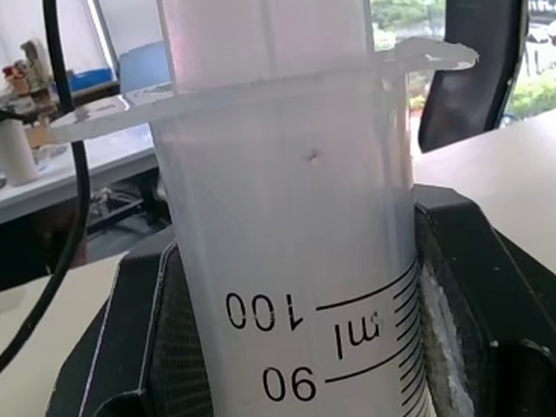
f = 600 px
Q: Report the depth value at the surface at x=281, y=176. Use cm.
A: I'd estimate 7.1 cm.
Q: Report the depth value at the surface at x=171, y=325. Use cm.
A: I'd estimate 7.3 cm.
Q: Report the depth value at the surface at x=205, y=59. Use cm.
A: I'd estimate 7.3 cm.
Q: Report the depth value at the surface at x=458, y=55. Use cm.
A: I'd estimate 7.7 cm.
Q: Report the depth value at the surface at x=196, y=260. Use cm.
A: I'd estimate 7.8 cm.
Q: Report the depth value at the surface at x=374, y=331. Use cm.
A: I'd estimate 7.9 cm.
